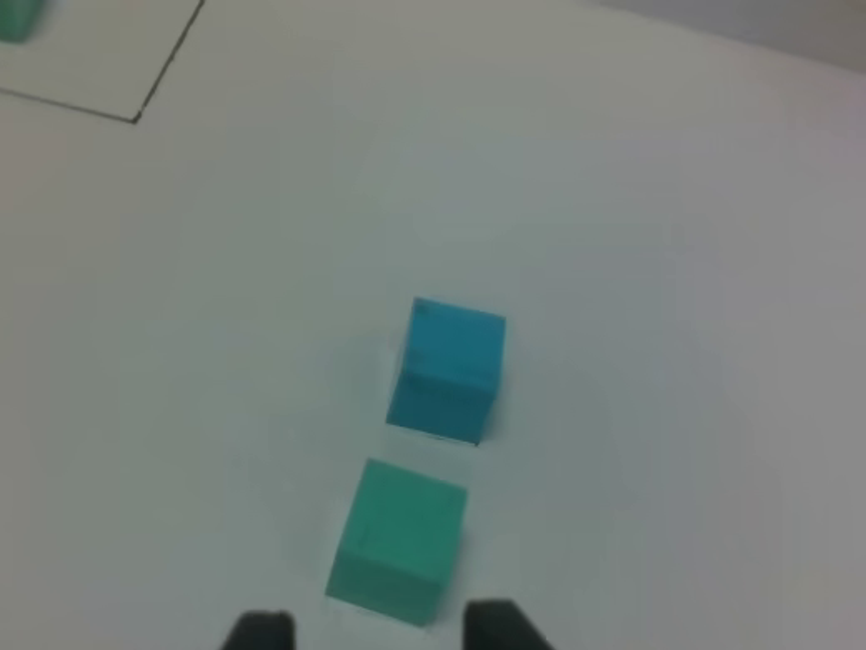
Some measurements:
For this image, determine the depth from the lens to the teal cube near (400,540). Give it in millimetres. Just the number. 358
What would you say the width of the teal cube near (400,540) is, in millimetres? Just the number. 42
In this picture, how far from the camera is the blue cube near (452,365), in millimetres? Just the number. 407
